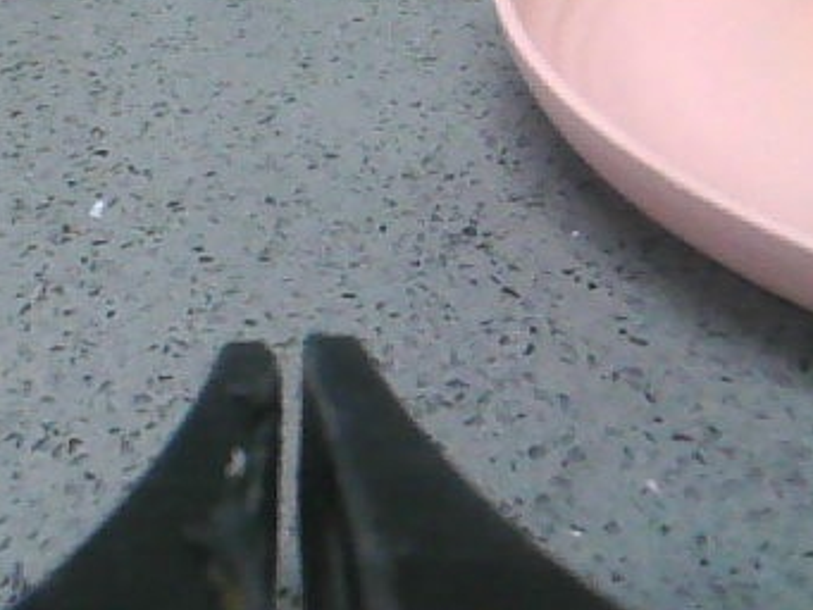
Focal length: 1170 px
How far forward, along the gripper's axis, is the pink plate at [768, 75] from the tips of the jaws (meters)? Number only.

0.143

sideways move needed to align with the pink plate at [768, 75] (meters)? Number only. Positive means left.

-0.106

